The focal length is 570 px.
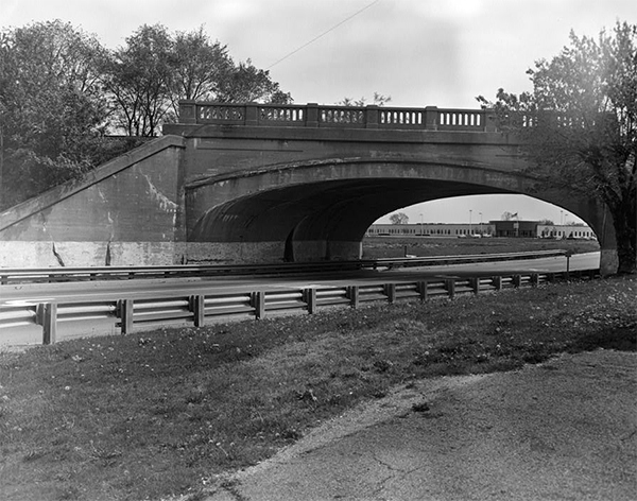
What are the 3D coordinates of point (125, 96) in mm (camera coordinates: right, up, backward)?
(-12497, 10018, -36906)

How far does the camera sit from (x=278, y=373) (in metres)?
7.20

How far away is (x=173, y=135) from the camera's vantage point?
27.1m

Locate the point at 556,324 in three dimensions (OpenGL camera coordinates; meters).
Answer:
(3.80, -1.18, -9.06)

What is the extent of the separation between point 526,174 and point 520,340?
21.0 m

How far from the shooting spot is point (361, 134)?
27.7m

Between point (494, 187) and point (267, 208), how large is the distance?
1191 centimetres

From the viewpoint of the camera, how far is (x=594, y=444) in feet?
14.6

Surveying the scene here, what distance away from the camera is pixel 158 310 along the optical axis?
1075cm

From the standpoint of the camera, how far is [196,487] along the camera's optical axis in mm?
4344

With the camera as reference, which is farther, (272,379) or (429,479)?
(272,379)

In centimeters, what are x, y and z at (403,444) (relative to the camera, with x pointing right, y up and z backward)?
(71, -161, -473)

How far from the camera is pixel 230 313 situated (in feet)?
38.1

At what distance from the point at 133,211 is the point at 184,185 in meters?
2.91

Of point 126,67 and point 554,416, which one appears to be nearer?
point 554,416

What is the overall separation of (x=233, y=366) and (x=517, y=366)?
3.61 meters

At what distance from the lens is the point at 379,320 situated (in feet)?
36.0

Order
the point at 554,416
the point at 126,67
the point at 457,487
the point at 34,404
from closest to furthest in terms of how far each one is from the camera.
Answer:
the point at 457,487
the point at 554,416
the point at 34,404
the point at 126,67

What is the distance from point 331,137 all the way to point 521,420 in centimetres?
2383

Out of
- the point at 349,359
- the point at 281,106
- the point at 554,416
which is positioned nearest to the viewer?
the point at 554,416

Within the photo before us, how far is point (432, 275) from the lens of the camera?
2773 cm

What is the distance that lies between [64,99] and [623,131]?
22.5 metres

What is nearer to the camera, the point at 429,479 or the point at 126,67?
the point at 429,479
